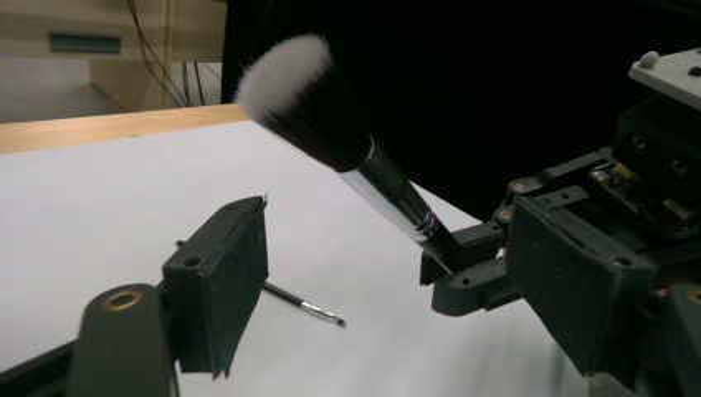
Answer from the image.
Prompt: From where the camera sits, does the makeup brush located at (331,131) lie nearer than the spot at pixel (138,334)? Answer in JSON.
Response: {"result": false}

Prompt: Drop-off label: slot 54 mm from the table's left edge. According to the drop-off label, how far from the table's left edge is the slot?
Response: The label says the slot is 54 mm from the table's left edge.

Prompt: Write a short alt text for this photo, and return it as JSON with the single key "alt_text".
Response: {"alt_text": "Dark robot grippers above a white tabletop, one holding a large fluffy brush while a thinner brush lies on the surface."}

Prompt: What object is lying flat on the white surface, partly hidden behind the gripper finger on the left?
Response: It is a thin brush with a dark handle.

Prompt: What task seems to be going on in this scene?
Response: Robot grippers seem to be handling brushes, with one of them being held up over a white table.

